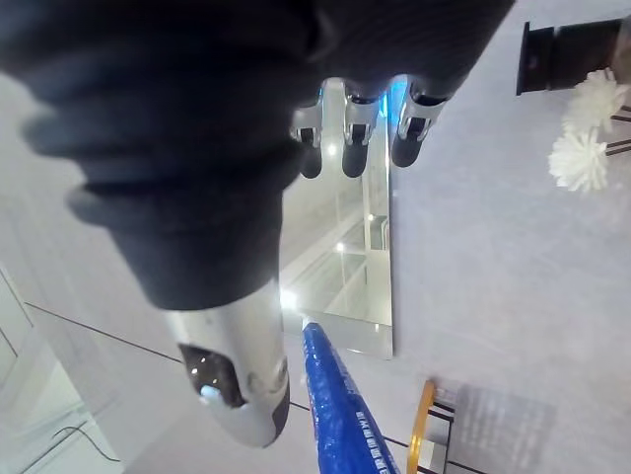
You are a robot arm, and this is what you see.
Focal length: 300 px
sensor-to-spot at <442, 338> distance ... 44 centimetres
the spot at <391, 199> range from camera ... 40 centimetres
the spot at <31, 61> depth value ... 4 centimetres
